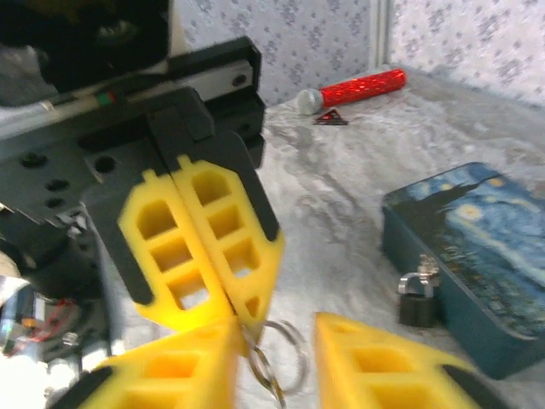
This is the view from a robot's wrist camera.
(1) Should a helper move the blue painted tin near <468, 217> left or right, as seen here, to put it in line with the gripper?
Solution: left
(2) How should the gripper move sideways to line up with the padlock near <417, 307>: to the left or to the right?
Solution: right
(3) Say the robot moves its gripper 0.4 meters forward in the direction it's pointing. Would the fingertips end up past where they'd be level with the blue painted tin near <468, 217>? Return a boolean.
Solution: True
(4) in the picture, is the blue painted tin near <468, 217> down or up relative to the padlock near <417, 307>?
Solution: up
